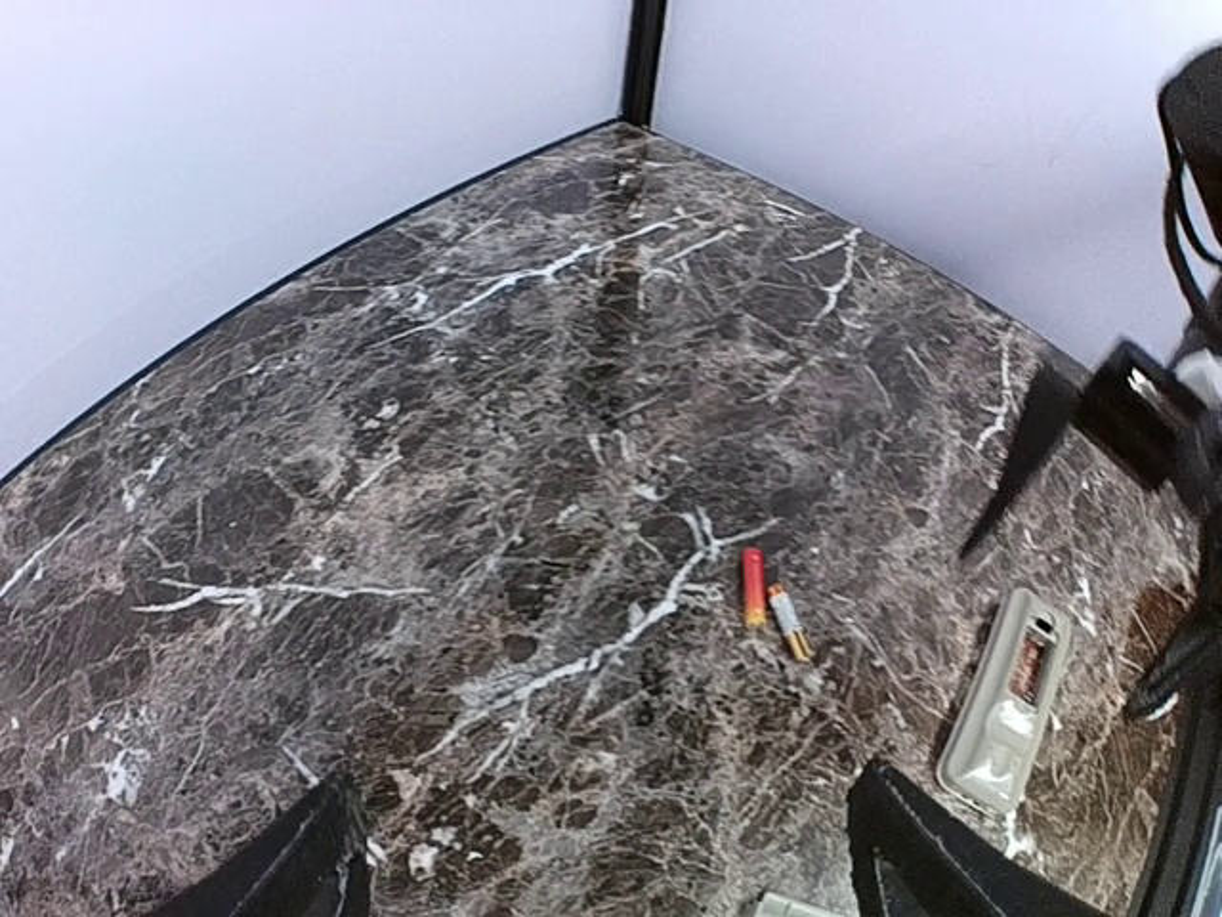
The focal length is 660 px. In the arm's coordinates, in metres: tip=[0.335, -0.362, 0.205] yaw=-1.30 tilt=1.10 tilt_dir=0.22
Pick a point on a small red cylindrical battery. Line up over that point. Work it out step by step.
Small red cylindrical battery: at (753, 558)
Going straight down, the gripper lands at: (566, 872)
Error right in the picture ≈ 0.095 m
Error up in the picture ≈ 0.153 m
Picture right, in the arm's axes = (cos(yaw), sin(yaw)) = (cos(-1.30), sin(-1.30)) = (0.267, -0.964)
Picture up, in the arm's axes = (-sin(yaw), cos(yaw)) = (0.964, 0.267)
Move = error right × picture right + error up × picture up = 0.095 × (0.267, -0.964) + 0.153 × (0.964, 0.267) = (0.173, -0.051) m
Goal = tip + move = (0.335, -0.362) + (0.173, -0.051) = (0.508, -0.413) m
Length of the move = √(0.173² + (-0.051)²) = 0.180 m
Lined up before moving (within 0.02 m)? 0.180 ≥ 0.02, so no
